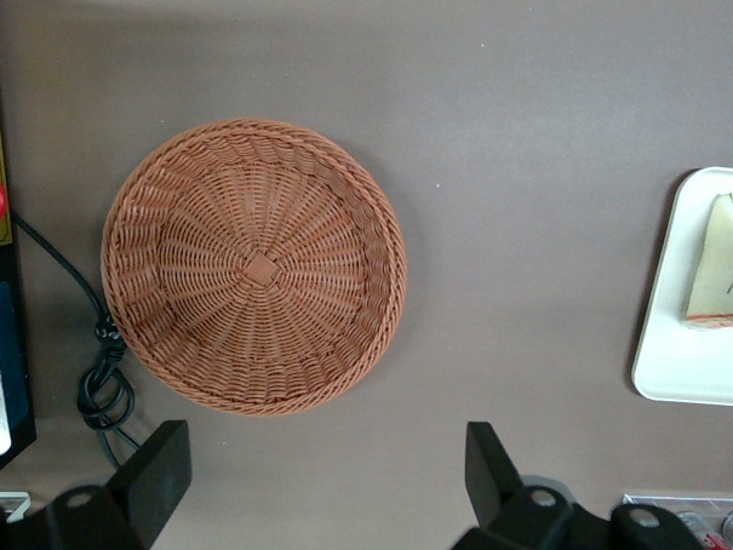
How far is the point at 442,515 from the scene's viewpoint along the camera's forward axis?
58.0cm

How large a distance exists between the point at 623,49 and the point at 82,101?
1.760ft

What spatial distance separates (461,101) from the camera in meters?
0.471

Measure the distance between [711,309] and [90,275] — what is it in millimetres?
667

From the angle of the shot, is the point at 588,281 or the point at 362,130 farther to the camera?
the point at 588,281

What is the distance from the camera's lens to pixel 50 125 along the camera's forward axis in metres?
0.467

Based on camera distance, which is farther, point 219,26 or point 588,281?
point 588,281

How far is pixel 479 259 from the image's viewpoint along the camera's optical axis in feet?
1.666

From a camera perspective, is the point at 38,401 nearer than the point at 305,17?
No

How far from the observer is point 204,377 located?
491 mm

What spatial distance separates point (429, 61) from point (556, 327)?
0.316m

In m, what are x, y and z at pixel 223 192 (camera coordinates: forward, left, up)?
(0.474, 0.144, 0.084)

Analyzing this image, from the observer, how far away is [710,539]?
550mm

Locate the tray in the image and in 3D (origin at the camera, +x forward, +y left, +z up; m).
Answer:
(673, 357), at (0.536, -0.353, -0.096)

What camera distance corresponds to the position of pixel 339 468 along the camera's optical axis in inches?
22.10

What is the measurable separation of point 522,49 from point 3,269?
1.835ft

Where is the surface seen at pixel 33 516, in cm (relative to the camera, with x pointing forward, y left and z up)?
(10.5, 7.5, -5.4)

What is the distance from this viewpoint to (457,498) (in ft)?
1.887
